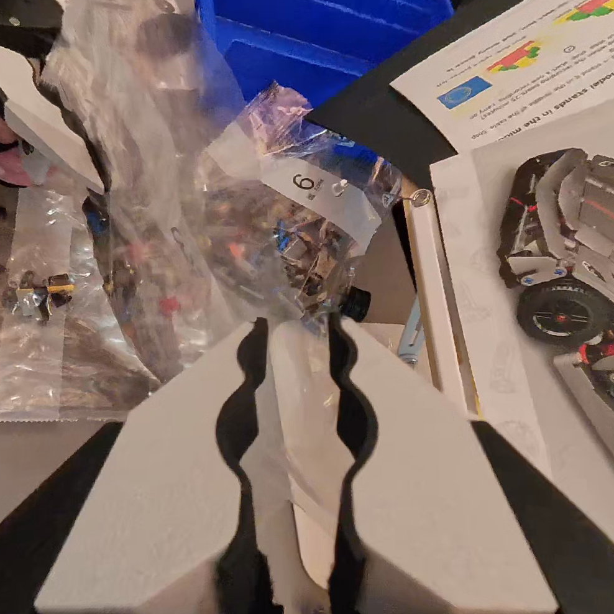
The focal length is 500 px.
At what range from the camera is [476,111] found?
356 mm

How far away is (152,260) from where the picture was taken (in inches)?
10.39

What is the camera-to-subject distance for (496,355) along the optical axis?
25.2 centimetres

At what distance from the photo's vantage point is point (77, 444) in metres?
0.334

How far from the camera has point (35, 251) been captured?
0.395 metres

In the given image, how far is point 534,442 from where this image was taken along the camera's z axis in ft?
0.750

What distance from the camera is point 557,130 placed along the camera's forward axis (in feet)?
0.964
